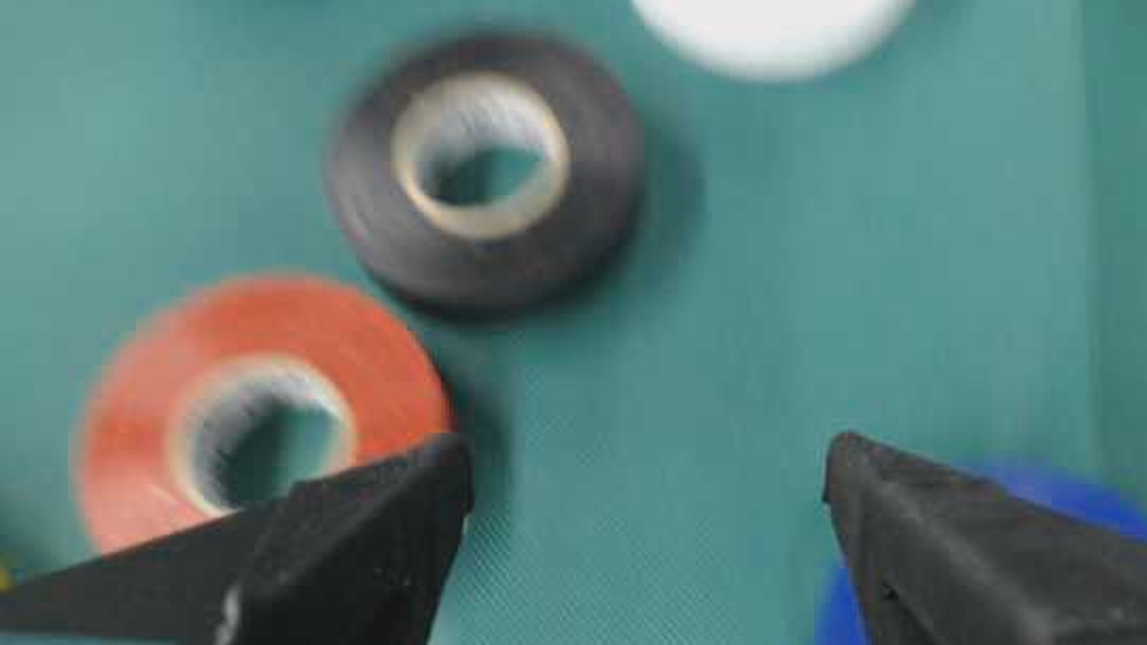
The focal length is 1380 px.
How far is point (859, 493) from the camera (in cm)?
14.4
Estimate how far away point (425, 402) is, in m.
0.283
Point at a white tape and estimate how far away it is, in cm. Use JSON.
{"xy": [766, 5], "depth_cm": 31.3}
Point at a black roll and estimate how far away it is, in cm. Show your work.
Position in the image: (463, 96)
Edges: (350, 241), (629, 102)
Size in the image = sqrt((629 - 350)^2 + (241 - 102)^2) = 312 px
Actual size: about 6.9 cm
Distance from the camera = focal length * actual size / size in the image = 1380 * 6.9 / 312 = 30.5 cm
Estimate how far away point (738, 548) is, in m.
0.286
